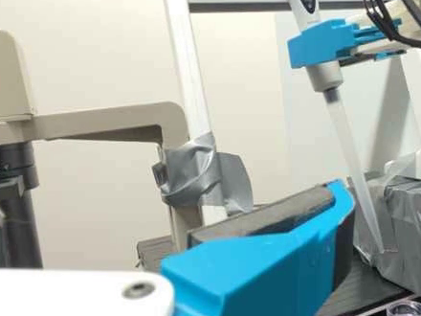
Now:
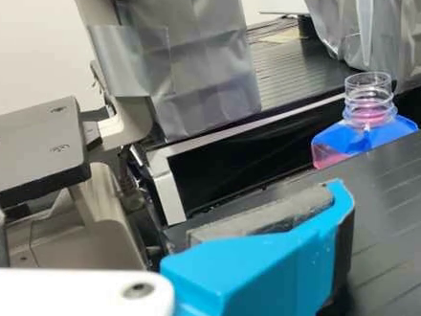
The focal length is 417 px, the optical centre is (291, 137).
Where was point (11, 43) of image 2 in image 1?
[68, 220]
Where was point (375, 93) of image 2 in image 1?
out of view
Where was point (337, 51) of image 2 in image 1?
[369, 258]
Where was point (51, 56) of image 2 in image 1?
[99, 233]
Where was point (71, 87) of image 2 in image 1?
[110, 262]
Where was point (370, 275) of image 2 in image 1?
out of view
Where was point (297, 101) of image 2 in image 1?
[339, 315]
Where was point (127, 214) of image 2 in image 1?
out of view
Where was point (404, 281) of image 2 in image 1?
out of view
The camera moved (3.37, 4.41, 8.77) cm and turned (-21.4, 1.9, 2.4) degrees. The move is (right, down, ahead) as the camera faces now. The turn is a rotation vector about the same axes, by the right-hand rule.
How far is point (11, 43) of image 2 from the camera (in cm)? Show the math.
In image 1: (68, 220)
Lens distortion: small
Without the rotation = (68, 220) rotated by (21.4, -1.9, -2.4) degrees = (52, 72)
Parallax in x = 52 - 11 = 41 px
Pixels from centre = 52 - 291 = -239 px
Depth = (focal length * move right - pixels from centre * move ahead) / parallax = (417 * 3.37 - (-239) * 8.77) / 41 = (1405.29 - (-2096.03)) / 41 = 3501.32 / 41 = 85.4 cm
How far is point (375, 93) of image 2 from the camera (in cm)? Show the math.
In image 1: out of view, so can't triangulate
Estimated depth ≈ 30.4 cm
